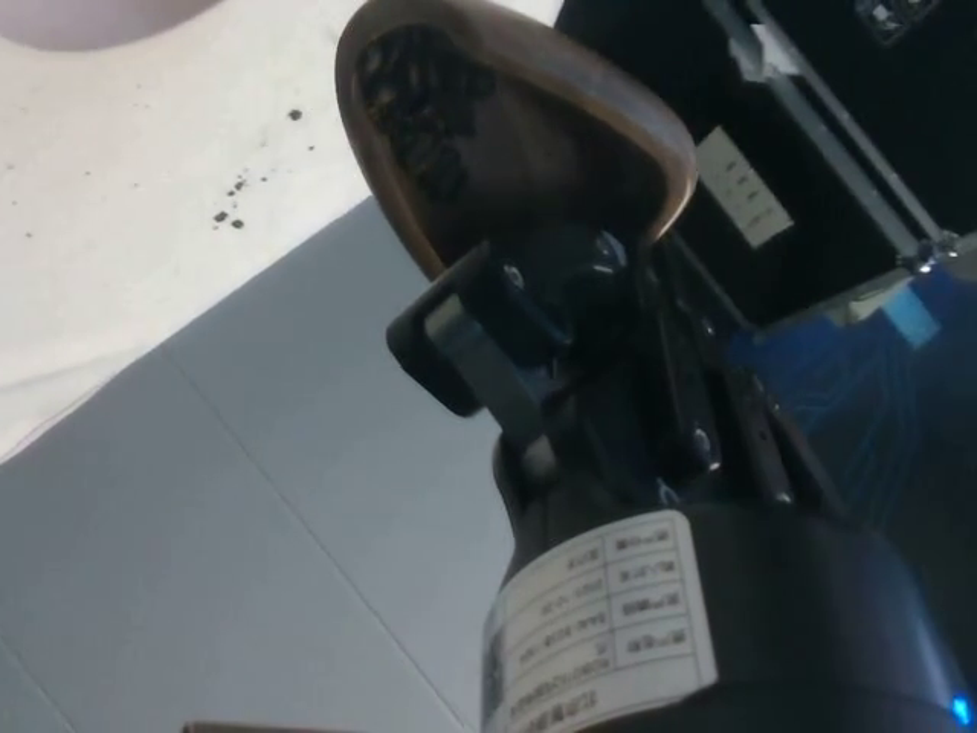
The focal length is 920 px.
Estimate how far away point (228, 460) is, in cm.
133.0
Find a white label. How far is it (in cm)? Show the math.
Location: (727, 174)
Opposite edges: (703, 143), (774, 236)
Apparent span = √((774 − 703)² + (236 − 143)²) = 117 px
Physical span ≈ 31.6 cm
Depth = focal length × physical span ÷ apparent span = 920 × 31.6 ÷ 117 = 248.5 cm
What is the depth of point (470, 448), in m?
1.412
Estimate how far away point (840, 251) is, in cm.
230.5
